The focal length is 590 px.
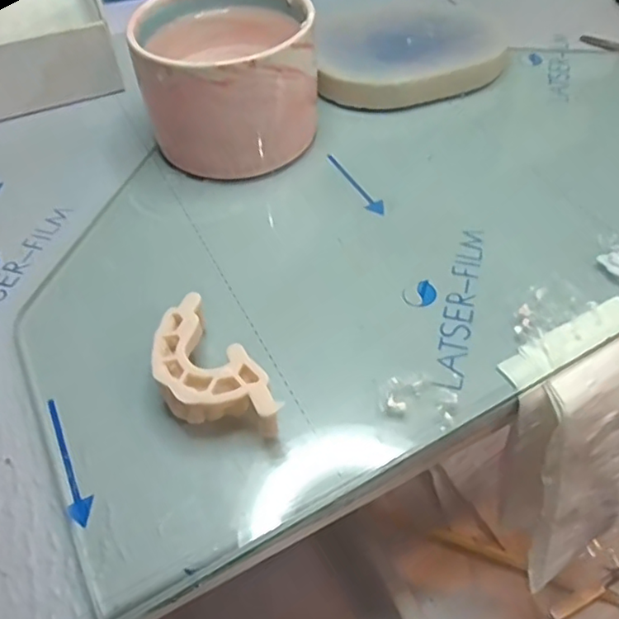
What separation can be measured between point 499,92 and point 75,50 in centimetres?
22.4

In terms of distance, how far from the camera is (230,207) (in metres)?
0.26

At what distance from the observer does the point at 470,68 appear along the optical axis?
293 millimetres

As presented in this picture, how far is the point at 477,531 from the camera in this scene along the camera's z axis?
1.109 ft

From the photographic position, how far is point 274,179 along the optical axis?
271 mm

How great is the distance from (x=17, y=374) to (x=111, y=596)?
0.297ft

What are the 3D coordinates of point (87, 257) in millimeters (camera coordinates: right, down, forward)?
(-95, -22, 248)

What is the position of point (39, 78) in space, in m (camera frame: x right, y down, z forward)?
(-0.145, -0.124, 0.308)

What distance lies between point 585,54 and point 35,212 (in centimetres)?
30.1

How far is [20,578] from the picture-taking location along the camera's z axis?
0.562 feet

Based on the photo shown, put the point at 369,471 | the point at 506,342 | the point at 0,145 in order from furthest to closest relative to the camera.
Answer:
1. the point at 0,145
2. the point at 506,342
3. the point at 369,471

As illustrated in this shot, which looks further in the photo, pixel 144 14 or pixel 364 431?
pixel 144 14

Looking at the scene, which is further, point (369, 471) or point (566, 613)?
point (566, 613)

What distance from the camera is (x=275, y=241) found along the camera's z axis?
248 mm

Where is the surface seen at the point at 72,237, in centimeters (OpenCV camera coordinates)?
(-10.6, -3.2, 25.9)

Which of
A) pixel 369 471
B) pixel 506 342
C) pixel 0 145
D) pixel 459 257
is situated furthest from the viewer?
pixel 0 145

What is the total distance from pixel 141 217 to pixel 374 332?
0.394 ft

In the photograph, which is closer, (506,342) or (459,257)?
(506,342)

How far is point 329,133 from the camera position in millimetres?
287

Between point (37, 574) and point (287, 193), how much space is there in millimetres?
175

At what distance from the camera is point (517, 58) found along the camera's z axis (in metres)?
0.33

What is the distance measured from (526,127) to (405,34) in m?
0.09

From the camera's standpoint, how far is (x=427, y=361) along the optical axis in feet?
0.68
